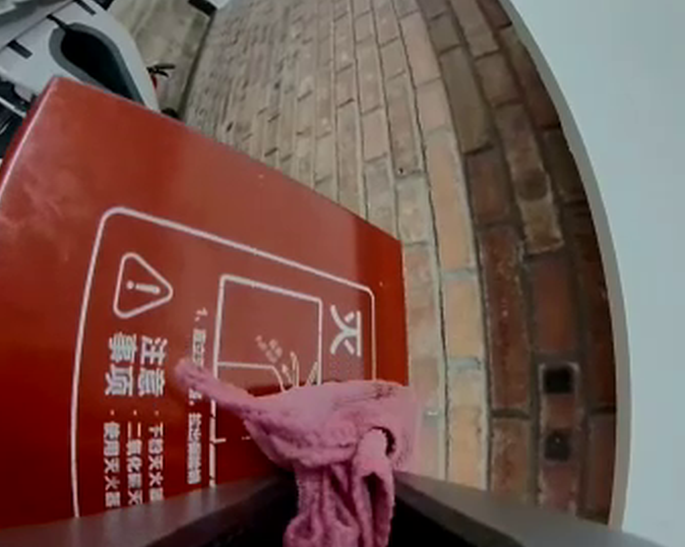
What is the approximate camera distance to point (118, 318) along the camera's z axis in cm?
7.3

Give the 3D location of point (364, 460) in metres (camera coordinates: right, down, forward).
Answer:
(0.007, 0.055, 0.080)

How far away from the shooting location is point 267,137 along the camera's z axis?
784 millimetres

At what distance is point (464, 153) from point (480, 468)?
437 millimetres

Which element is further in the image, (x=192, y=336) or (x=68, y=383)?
(x=192, y=336)

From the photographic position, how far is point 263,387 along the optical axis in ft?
0.328

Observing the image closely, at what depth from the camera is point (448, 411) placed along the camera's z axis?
0.361 m

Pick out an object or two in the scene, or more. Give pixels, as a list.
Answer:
- cloth [328,468]

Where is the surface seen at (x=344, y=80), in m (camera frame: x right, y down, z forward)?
(0.004, -0.431, 0.636)

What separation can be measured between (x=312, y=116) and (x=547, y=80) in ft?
1.682

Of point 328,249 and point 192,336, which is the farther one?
point 328,249

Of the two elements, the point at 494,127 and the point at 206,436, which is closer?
the point at 206,436

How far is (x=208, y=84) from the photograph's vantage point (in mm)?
1248

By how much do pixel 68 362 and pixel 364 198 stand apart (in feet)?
1.659

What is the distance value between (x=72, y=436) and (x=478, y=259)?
418 mm

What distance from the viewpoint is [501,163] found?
0.391 meters

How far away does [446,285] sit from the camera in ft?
1.331

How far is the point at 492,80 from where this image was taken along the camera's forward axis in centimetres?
42.3
